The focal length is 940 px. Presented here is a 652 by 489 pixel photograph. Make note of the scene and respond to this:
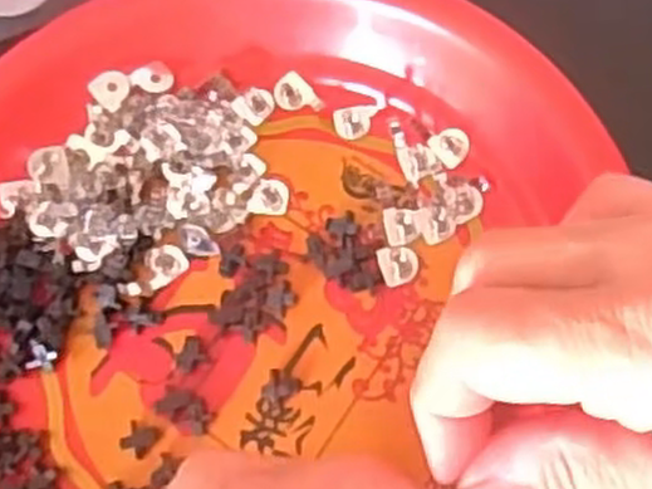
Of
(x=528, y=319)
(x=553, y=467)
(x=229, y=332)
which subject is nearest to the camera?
(x=528, y=319)

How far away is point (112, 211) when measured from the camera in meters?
0.309

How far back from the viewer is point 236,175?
1.025ft

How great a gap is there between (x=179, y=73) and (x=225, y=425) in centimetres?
11.5

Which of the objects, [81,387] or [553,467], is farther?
[81,387]

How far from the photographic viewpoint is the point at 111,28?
0.318m

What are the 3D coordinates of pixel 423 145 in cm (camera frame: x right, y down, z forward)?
(3.2, -3.2, 30.3)

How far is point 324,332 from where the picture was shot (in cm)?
29.5

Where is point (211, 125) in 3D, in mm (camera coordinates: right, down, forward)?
(-37, -40, 318)

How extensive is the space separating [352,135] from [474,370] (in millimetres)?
141

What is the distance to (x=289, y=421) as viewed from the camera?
291mm

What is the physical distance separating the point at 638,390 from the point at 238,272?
6.38 inches

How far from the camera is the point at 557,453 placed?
0.200 m

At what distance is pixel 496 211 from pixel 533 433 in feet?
0.354

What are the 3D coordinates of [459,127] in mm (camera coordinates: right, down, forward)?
(43, -38, 300)

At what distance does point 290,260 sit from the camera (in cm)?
30.2

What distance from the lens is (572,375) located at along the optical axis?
17.1 cm

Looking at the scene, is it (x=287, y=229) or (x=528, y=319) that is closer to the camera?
(x=528, y=319)

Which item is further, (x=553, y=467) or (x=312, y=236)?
(x=312, y=236)

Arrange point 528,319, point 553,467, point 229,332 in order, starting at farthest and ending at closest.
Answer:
point 229,332 → point 553,467 → point 528,319

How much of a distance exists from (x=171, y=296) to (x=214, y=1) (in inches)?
3.82

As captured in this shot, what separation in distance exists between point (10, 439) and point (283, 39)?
0.477 ft

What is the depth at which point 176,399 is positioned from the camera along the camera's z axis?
296 mm
